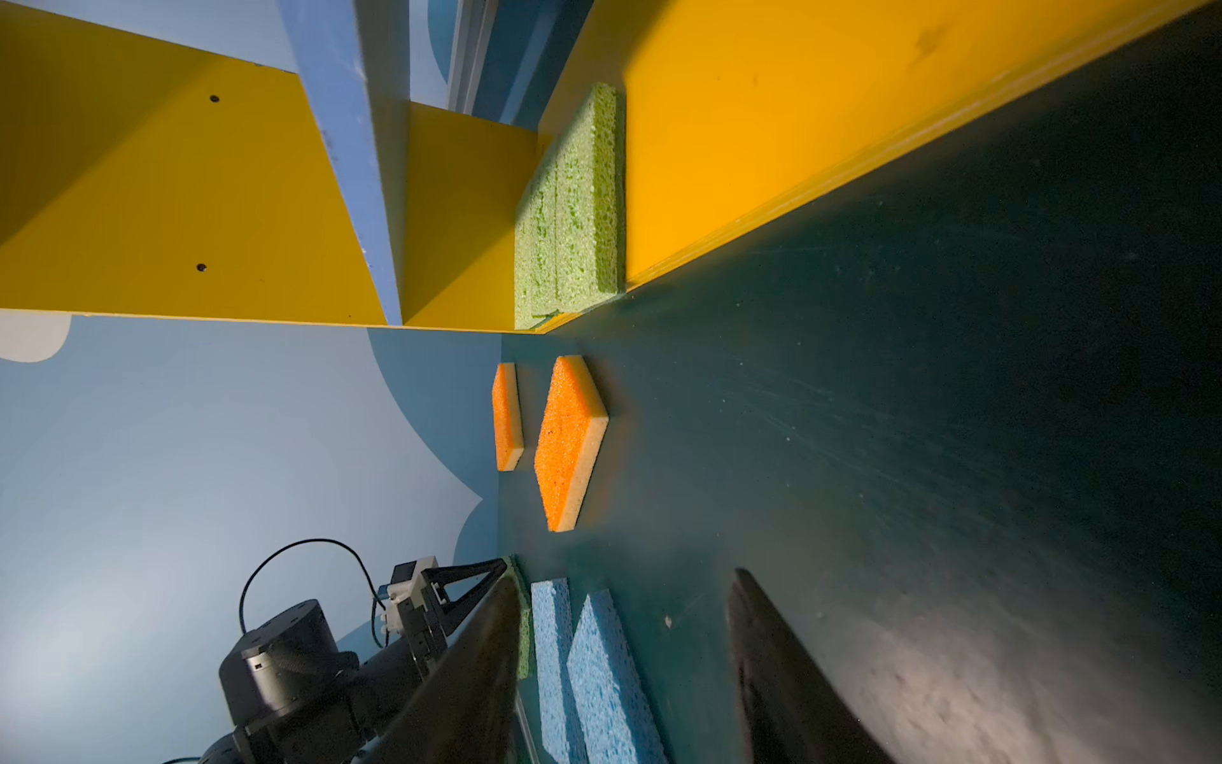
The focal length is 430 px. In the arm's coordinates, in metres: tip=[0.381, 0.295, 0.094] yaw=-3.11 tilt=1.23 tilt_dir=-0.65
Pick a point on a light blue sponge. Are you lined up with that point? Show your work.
Light blue sponge: at (613, 707)
Going straight down, the gripper lands at: (857, 553)
Gap right in the picture ≈ -0.157 m
Gap up in the picture ≈ -0.111 m
Picture right, in the arm's axes = (cos(yaw), sin(yaw)) = (cos(-3.11), sin(-3.11)) = (-1.000, -0.032)
Picture up, in the arm's axes = (-sin(yaw), cos(yaw)) = (0.032, -1.000)
Move = gap right × picture right + gap up × picture up = -0.157 × (-1.000, -0.032) + (-0.111) × (0.032, -1.000) = (0.153, 0.116) m
Goal = tip + move = (0.381, 0.295) + (0.153, 0.116) = (0.534, 0.411) m
Distance to move = √(0.153² + 0.116²) = 0.192 m
Lined up (within 0.02 m)? 0.192 ≥ 0.02, so no
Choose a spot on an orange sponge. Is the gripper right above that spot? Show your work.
Orange sponge: at (575, 417)
Going straight down, the gripper lands at: (857, 553)
Gap right in the picture ≈ -0.191 m
Gap up in the picture ≈ 0.043 m
Picture right, in the arm's axes = (cos(yaw), sin(yaw)) = (cos(-3.11), sin(-3.11)) = (-1.000, -0.032)
Picture up, in the arm's axes = (-sin(yaw), cos(yaw)) = (0.032, -1.000)
Move = gap right × picture right + gap up × picture up = -0.191 × (-1.000, -0.032) + 0.043 × (0.032, -1.000) = (0.192, -0.037) m
Goal = tip + move = (0.381, 0.295) + (0.192, -0.037) = (0.573, 0.258) m
Distance to move = √(0.192² + (-0.037)²) = 0.196 m
Lined up (within 0.02 m)? 0.196 ≥ 0.02, so no
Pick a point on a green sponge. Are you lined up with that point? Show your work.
Green sponge: at (570, 211)
Going straight down, the gripper lands at: (857, 553)
Gap right in the picture ≈ -0.151 m
Gap up in the picture ≈ 0.164 m
Picture right, in the arm's axes = (cos(yaw), sin(yaw)) = (cos(-3.11), sin(-3.11)) = (-1.000, -0.032)
Picture up, in the arm's axes = (-sin(yaw), cos(yaw)) = (0.032, -1.000)
Move = gap right × picture right + gap up × picture up = -0.151 × (-1.000, -0.032) + 0.164 × (0.032, -1.000) = (0.156, -0.159) m
Goal = tip + move = (0.381, 0.295) + (0.156, -0.159) = (0.537, 0.136) m
Distance to move = √(0.156² + (-0.159)²) = 0.223 m
Lined up (within 0.02 m)? 0.223 ≥ 0.02, so no
